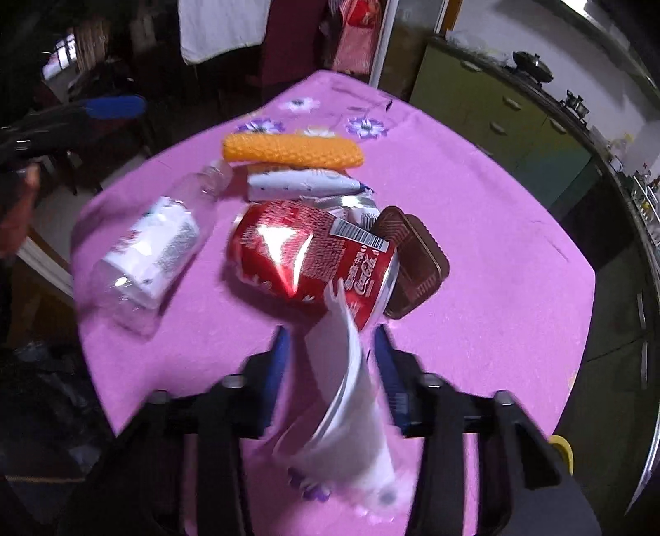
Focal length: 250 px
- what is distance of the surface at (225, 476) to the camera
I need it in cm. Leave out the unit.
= 3.9
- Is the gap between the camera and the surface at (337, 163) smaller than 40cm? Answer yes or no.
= Yes.
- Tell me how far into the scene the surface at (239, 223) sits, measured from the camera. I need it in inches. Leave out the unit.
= 6.4
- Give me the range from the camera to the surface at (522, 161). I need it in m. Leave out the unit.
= 1.178
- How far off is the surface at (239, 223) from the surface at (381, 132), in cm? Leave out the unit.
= 26.8
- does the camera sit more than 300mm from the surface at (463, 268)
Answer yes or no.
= No.
